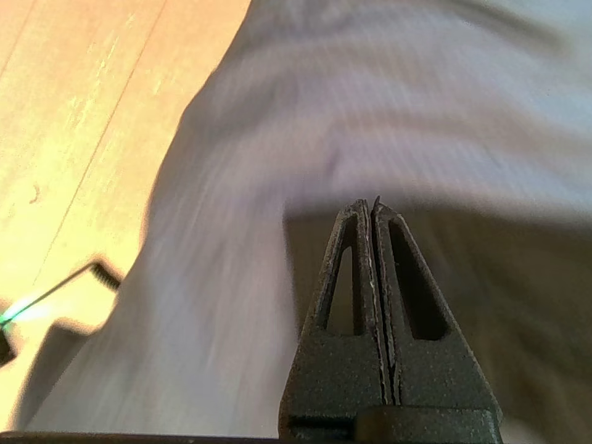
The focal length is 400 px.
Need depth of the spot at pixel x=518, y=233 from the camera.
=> It's roughly 23.4 cm from the lens.
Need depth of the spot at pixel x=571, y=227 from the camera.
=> It's roughly 23.7 cm from the lens.
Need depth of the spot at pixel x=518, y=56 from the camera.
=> It's roughly 23.7 cm from the lens.
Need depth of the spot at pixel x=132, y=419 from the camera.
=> It's roughly 22.9 cm from the lens.
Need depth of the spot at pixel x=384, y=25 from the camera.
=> It's roughly 23.1 cm from the lens.
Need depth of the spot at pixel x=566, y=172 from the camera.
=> It's roughly 24.4 cm from the lens.
